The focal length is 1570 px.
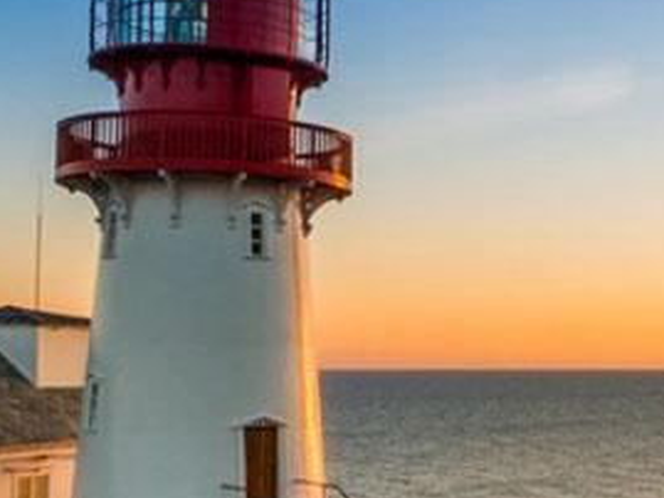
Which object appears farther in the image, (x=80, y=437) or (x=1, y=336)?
(x=1, y=336)

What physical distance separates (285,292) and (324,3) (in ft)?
16.5

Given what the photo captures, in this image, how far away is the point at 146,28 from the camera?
84.0ft

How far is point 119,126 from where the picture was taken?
25882 millimetres

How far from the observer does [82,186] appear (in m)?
26.7

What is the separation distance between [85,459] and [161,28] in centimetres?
735

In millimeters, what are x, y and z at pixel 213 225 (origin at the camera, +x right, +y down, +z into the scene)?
(-1973, -391, 26086)

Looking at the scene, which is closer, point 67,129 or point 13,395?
point 67,129

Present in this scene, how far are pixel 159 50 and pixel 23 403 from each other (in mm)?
8941

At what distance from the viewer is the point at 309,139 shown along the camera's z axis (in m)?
26.6

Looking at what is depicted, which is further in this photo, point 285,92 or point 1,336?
point 1,336

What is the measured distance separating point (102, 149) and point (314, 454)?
6.44 m

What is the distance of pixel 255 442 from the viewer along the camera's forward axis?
26184 millimetres

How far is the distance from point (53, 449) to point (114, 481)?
474cm

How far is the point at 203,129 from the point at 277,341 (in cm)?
387

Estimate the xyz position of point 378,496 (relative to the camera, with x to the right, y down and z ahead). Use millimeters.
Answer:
(2347, 12537, 80086)

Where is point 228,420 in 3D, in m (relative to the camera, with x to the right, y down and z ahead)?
(-1.71, 2.82, 25.90)

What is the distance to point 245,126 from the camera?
2562cm

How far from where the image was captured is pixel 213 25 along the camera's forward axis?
2549 cm

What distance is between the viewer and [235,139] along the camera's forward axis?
25.6m

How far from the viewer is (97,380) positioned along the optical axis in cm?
2644
